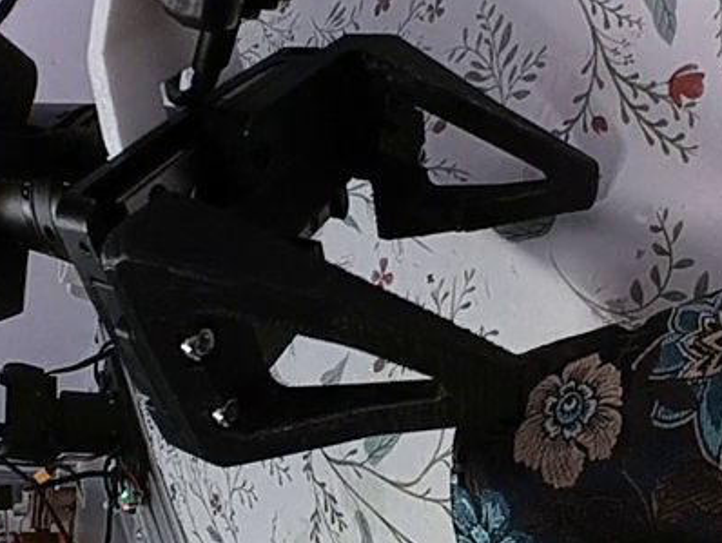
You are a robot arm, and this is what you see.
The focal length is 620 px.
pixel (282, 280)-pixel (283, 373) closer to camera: pixel (282, 280)
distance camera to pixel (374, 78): 17.3 cm
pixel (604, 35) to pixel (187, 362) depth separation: 4.9 cm
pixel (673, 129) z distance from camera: 14.9 cm
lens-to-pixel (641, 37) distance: 16.0 cm
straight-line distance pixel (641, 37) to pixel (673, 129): 3.2 cm
